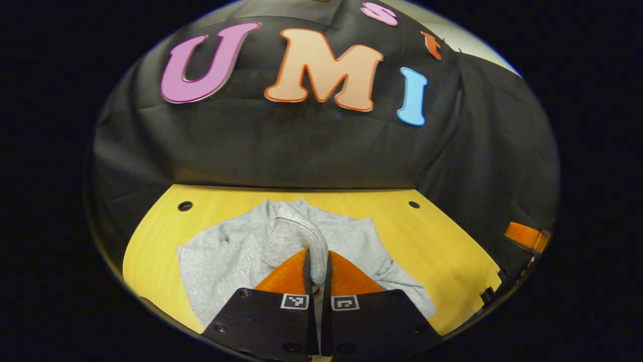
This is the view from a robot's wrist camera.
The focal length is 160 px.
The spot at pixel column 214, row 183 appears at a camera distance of 438mm.
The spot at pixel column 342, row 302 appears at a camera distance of 59mm.
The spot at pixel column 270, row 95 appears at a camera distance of 346mm.
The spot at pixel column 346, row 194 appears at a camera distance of 569mm.
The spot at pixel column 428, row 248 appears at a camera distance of 372mm.
